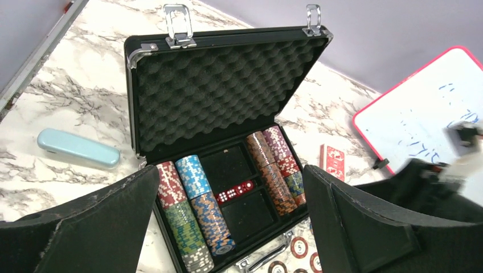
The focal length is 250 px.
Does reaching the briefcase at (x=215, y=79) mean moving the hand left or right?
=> Left
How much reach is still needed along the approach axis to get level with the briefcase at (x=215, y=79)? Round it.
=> Roughly 8 inches
